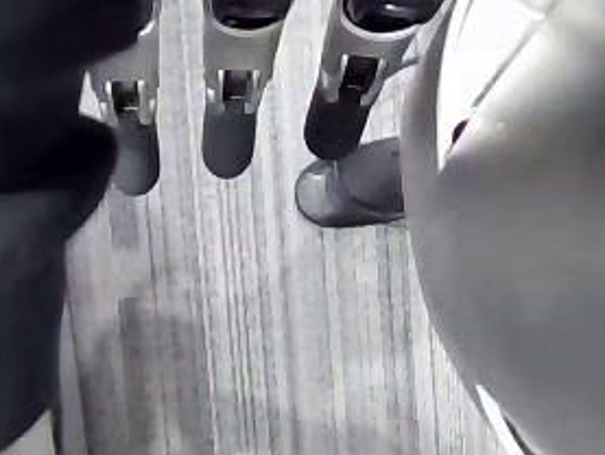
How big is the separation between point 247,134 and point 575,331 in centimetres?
8.9

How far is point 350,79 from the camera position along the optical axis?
0.151 metres

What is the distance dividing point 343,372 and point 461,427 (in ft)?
0.350

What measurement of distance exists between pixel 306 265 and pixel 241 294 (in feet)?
0.220

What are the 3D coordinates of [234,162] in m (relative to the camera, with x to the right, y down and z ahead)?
(-0.018, -0.017, 0.174)

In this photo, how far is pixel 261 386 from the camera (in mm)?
613

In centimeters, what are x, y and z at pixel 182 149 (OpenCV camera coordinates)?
(-11.4, -7.4, 61.4)

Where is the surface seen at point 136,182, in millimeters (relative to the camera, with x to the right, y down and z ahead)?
(-44, -12, 170)

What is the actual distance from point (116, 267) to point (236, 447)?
207 mm

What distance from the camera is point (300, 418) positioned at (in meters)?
0.609

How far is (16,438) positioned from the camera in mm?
56

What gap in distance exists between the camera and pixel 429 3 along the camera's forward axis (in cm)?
11.5

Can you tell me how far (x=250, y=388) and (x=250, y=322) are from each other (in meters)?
0.062

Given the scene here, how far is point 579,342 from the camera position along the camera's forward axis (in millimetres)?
108

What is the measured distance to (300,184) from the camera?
58.9cm

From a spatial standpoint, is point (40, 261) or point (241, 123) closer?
point (40, 261)

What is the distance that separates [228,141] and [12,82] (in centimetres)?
11.9

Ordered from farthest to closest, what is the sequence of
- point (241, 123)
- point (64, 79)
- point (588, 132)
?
point (241, 123), point (588, 132), point (64, 79)

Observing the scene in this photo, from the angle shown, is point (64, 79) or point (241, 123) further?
point (241, 123)

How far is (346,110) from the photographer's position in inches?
6.31

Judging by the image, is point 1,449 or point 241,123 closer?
point 1,449

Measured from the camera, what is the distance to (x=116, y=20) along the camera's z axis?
0.183 ft

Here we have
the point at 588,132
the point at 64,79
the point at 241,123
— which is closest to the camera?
the point at 64,79
